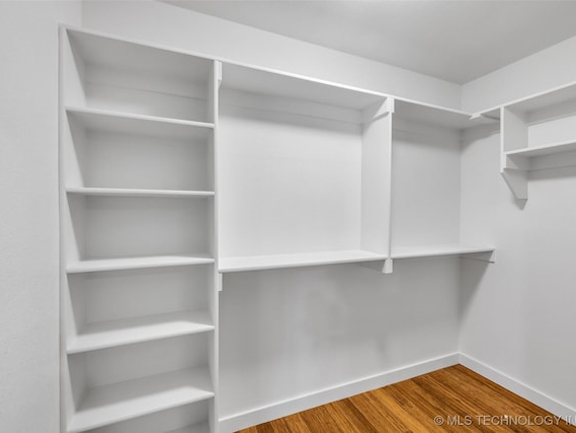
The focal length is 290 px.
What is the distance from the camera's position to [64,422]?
1.18 meters

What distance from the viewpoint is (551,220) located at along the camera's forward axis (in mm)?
1892

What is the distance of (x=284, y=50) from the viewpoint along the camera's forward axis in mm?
1879

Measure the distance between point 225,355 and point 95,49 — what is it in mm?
1715

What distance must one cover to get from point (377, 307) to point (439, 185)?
1156 mm

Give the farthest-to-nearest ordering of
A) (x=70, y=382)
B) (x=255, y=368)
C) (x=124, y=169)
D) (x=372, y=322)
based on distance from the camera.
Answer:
1. (x=372, y=322)
2. (x=255, y=368)
3. (x=124, y=169)
4. (x=70, y=382)

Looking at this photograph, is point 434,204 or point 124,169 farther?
point 434,204

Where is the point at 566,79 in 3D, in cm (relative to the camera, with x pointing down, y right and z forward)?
(-89, 182, 184)

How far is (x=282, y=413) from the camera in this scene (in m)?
1.88

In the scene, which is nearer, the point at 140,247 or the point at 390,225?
the point at 140,247

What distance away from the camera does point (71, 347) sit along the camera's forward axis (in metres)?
1.22

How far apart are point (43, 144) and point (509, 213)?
2.79 metres

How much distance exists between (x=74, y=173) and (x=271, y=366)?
1535 millimetres

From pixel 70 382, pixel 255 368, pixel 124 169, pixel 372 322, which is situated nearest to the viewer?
pixel 70 382

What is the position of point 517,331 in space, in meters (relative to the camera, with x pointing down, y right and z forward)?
(0.85, 1.70, 2.09)

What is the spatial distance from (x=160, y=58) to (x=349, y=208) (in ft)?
4.68

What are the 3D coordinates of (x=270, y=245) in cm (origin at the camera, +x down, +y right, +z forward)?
(19, -11, 185)

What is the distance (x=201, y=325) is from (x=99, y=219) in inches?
29.0

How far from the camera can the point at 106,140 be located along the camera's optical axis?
149cm

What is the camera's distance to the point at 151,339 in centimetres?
130

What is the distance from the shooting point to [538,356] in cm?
197

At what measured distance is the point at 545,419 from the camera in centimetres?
182

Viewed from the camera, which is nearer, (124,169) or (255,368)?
(124,169)
